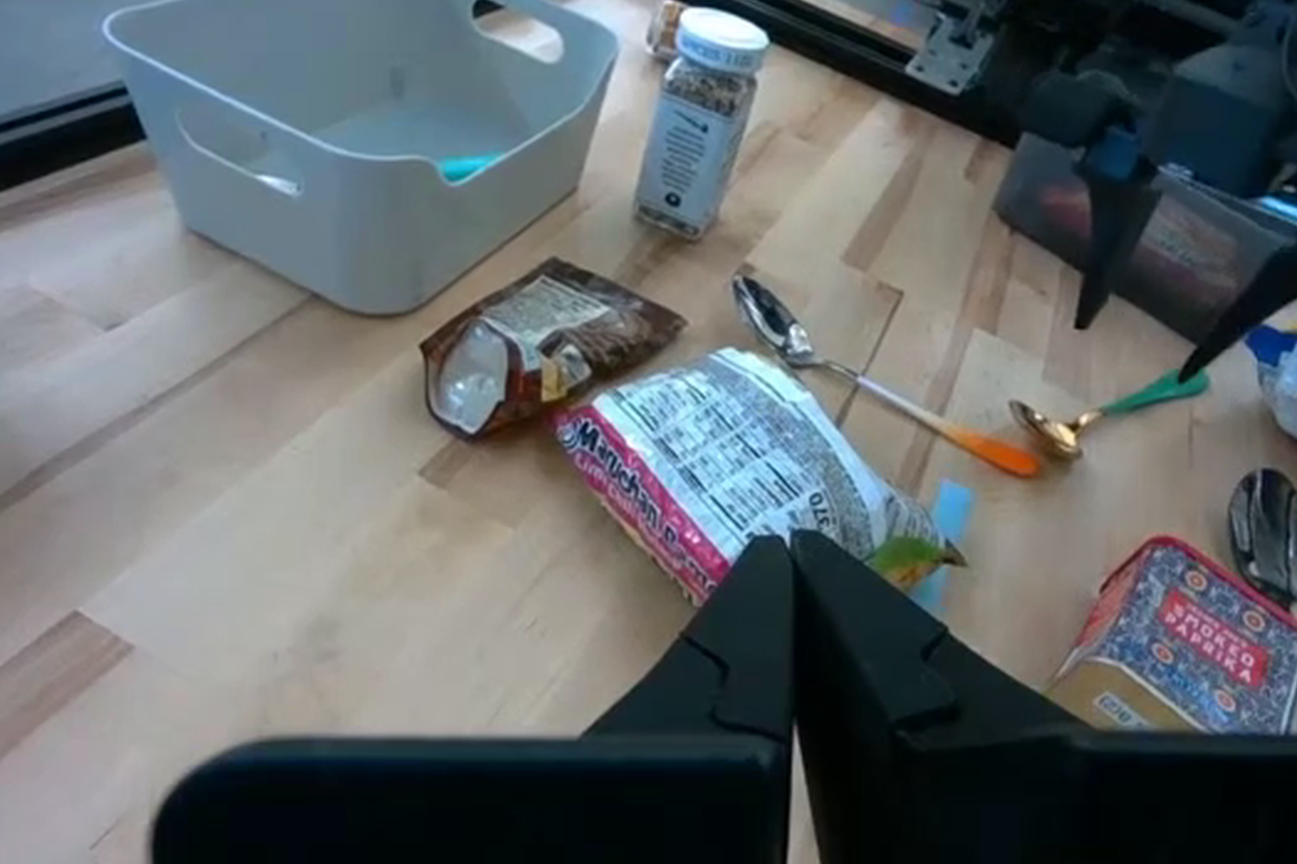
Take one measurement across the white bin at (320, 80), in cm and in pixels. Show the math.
Actual size ~ 18.9 cm
Opposite edges: (149, 143), (587, 143)
Size in the image = 587 - 149 = 438 px
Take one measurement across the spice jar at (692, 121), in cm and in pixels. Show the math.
Actual size ~ 4.3 cm
Opposite edges: (657, 112), (741, 134)
Size in the image = sqrt((741 - 657)**2 + (134 - 112)**2) = 87 px
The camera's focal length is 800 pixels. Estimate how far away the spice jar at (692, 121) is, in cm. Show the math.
Distance = focal length * actual size / size in the image = 800 * 4.3 / 87 = 39.5 cm
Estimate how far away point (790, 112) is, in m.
0.60
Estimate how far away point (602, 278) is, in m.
0.40
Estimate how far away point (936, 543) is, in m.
0.29
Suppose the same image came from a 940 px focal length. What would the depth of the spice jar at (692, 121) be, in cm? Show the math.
Distance = focal length * actual size / size in the image = 940 * 4.3 / 87 = 46.5 cm
